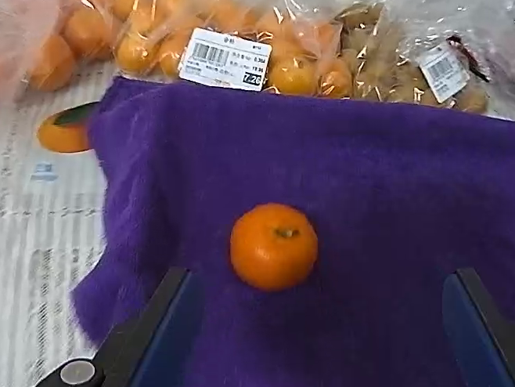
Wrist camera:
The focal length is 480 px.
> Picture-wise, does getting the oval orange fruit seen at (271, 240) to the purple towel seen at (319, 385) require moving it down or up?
down
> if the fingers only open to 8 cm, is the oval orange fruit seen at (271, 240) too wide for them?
no
